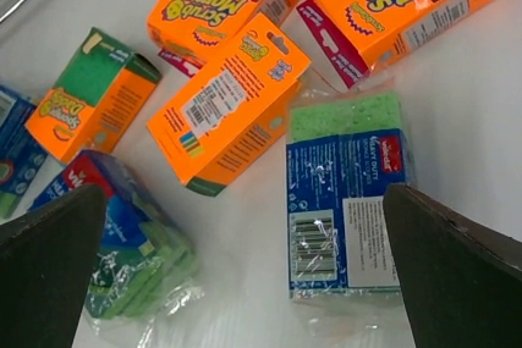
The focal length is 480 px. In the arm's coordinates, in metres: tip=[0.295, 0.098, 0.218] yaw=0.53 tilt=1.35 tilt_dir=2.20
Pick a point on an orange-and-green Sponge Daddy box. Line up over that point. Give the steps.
Orange-and-green Sponge Daddy box: pixel (223, 119)
Where the gripper would land: (350, 267)
Offset right in the image: about -0.089 m
Offset up in the image: about 0.118 m
Image right, in the arm's axes = (cos(yaw), sin(yaw)) = (cos(0.53), sin(0.53)) = (0.863, 0.506)
Image up, in the arm's axes = (-sin(yaw), cos(yaw)) = (-0.506, 0.863)
Move = offset right * image right + offset up * image up = -0.089 * (0.863, 0.506) + 0.118 * (-0.506, 0.863) = (-0.137, 0.057) m
Target = tip + move = (0.295, 0.098) + (-0.137, 0.057) = (0.158, 0.155) m
Distance to move = sqrt((-0.137)^2 + 0.057^2) = 0.148 m
Lined up before the move (within 0.02 m)? 0.148 >= 0.02, so no
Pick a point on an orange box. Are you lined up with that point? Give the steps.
Orange box: pixel (369, 17)
Where the gripper would land: (350, 267)
Offset right in the image: about 0.026 m
Offset up in the image: about 0.176 m
Image right, in the arm's axes = (cos(yaw), sin(yaw)) = (cos(0.53), sin(0.53)) = (0.863, 0.506)
Image up, in the arm's axes = (-sin(yaw), cos(yaw)) = (-0.506, 0.863)
Move = offset right * image right + offset up * image up = 0.026 * (0.863, 0.506) + 0.176 * (-0.506, 0.863) = (-0.067, 0.165) m
Target = tip + move = (0.295, 0.098) + (-0.067, 0.165) = (0.228, 0.263) m
Distance to move = sqrt((-0.067)^2 + 0.165^2) = 0.178 m
Lined up (within 0.02 m)? 0.178 >= 0.02, so no
